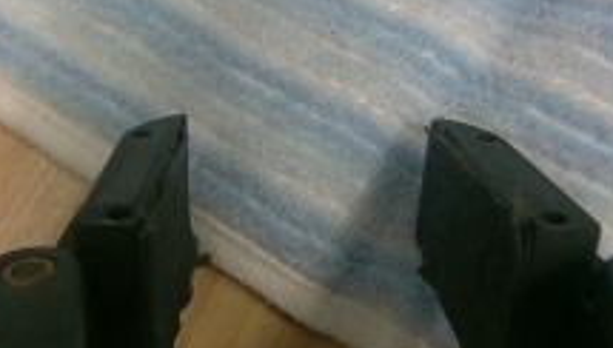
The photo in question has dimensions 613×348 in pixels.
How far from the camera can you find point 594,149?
0.115 metres

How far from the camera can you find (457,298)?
88 mm

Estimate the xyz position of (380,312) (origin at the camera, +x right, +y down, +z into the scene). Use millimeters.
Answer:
(13, 25, 114)

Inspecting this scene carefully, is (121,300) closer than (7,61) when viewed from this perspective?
Yes

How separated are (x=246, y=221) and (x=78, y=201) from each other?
1.27 inches

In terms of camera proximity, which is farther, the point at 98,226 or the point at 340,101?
the point at 340,101

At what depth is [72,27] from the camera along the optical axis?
4.65 inches

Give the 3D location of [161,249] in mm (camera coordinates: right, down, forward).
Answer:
(-18, 9, 75)

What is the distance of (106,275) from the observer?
0.070 meters

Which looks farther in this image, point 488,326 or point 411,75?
point 411,75

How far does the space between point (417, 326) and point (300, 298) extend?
0.070ft

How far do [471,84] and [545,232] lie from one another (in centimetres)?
5.1

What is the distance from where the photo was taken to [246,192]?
0.115 metres

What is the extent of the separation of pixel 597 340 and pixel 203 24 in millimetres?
84

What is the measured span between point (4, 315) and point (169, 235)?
0.024m

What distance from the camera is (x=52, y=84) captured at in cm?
11.7

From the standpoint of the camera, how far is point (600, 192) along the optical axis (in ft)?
0.378

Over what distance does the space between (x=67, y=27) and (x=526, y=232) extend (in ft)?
0.304

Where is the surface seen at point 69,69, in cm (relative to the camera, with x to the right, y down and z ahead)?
(-4.7, -2.0, 11.7)

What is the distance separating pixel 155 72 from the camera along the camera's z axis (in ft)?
0.385

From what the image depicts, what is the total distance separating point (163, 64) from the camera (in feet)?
0.385
